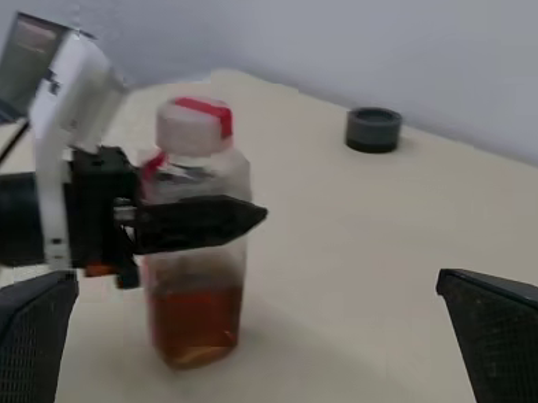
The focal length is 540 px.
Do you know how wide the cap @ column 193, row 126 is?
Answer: 1.4 inches
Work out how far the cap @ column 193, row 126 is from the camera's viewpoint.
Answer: 9.6 inches
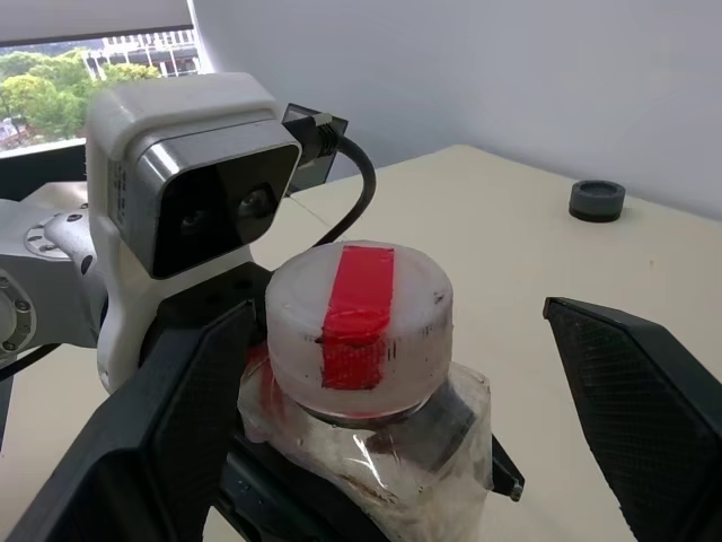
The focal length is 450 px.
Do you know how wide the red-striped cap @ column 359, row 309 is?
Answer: 1.5 inches
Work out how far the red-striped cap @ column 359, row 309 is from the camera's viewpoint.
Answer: 3.4 inches
